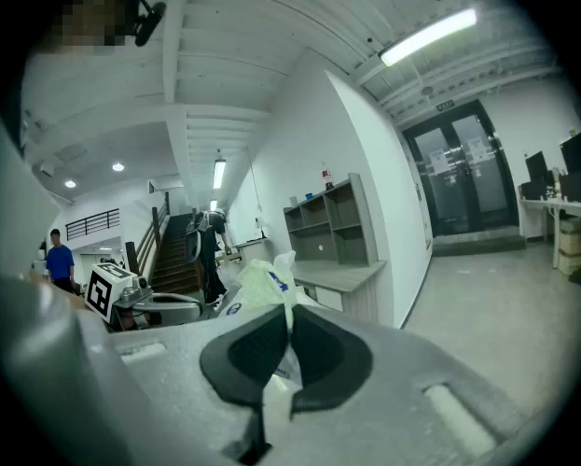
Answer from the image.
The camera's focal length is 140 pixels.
1. Say how far the point at (317, 141) is from the point at (268, 191). Use m.
1.14
2. Estimate depth: the point at (268, 191). Use m.
2.05
3. the camera and the point at (256, 194) less than 1 m apart? (Y/N)
N
4. Which is the more distant of the point at (294, 162) and the point at (315, 322)?
point at (294, 162)
5. Who is nearer to the camera, the point at (180, 141) or the point at (317, 141)?
point at (317, 141)
6. What's the depth of the point at (177, 311) in this frame? Use m.
0.15
7. Find the distance between the point at (256, 194) and the point at (294, 162). Use m.
1.22
